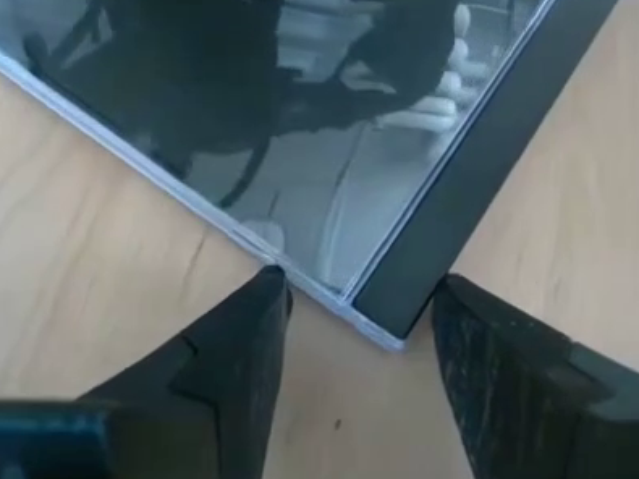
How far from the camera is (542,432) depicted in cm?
6.9

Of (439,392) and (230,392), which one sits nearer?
(230,392)

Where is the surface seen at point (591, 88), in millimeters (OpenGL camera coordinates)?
(71, 40, -136)

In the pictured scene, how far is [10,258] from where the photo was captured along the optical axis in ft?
0.37

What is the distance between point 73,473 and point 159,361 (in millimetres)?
34

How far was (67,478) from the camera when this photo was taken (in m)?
0.04

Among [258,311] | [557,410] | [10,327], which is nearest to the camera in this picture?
[557,410]

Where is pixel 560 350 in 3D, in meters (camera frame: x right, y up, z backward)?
(0.033, -0.015, -0.074)

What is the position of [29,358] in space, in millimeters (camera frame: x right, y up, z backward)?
(-62, -25, -111)

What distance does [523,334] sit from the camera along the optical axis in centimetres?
7.9

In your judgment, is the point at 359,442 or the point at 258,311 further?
the point at 359,442

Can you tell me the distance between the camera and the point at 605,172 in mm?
130

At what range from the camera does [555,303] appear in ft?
0.40

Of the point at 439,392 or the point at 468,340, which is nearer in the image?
the point at 468,340

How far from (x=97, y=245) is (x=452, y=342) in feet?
0.26

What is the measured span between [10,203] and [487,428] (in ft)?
0.35

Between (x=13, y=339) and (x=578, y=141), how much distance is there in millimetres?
140

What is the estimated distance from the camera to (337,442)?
113 millimetres

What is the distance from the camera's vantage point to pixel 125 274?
0.12 metres

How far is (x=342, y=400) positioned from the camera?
114mm

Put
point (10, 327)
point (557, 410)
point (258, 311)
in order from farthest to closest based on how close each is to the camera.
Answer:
1. point (10, 327)
2. point (258, 311)
3. point (557, 410)

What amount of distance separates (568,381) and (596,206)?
7.6cm
